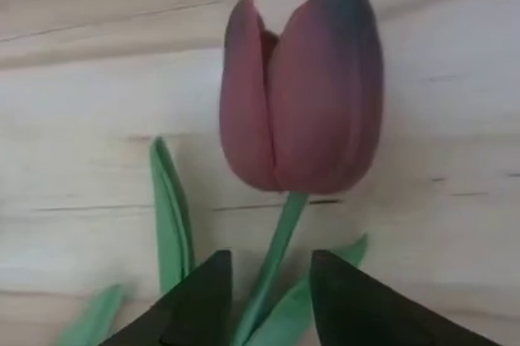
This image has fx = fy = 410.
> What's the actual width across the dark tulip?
Roughly 1.4 inches
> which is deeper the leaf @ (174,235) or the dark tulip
The leaf
